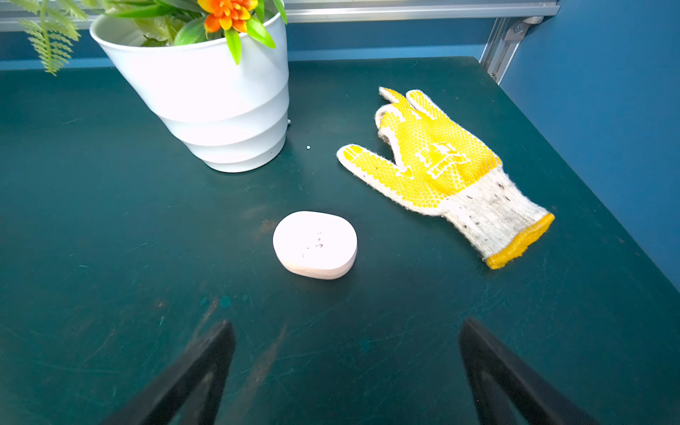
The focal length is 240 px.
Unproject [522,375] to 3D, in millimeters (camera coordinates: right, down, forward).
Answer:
(51, 49, 68)

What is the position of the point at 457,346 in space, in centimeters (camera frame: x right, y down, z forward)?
(7.1, 8.9, 14.8)

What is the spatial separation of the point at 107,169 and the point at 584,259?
1.413ft

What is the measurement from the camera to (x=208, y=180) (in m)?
0.231

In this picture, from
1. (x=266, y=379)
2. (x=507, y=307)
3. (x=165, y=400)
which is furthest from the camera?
(x=507, y=307)

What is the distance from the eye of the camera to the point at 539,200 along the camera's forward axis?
0.708 feet

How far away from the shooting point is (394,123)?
24.4 centimetres

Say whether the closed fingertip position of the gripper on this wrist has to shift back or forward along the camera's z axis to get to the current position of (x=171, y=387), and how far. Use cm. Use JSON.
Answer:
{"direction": "back", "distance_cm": 3.0}

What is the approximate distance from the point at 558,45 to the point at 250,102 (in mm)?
373

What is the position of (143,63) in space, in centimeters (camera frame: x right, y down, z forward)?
(-13.1, -7.9, 15.6)

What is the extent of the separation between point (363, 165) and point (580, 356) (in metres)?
0.192

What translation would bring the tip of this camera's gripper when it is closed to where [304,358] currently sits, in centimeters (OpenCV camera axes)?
(-2.2, 4.4, 5.0)

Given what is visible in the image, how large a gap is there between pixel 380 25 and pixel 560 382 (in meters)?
0.422

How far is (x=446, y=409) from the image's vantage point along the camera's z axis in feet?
0.430

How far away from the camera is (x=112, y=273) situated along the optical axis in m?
0.175

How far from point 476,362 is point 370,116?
0.250 metres

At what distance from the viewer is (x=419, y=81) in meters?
0.348

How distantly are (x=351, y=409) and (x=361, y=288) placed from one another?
0.206 feet

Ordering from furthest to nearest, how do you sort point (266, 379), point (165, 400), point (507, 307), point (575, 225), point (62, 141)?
1. point (62, 141)
2. point (575, 225)
3. point (507, 307)
4. point (266, 379)
5. point (165, 400)

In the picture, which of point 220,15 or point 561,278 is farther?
point 561,278

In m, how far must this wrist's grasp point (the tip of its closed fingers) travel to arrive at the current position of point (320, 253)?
0.067

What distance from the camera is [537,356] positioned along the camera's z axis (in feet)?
0.478

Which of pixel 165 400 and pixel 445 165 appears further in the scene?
pixel 445 165

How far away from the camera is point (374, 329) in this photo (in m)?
0.155

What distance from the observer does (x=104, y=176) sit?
0.232m

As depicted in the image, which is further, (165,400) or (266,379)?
(266,379)

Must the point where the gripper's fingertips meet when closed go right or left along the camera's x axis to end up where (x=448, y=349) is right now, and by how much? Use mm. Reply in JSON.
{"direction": "right", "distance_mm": 67}
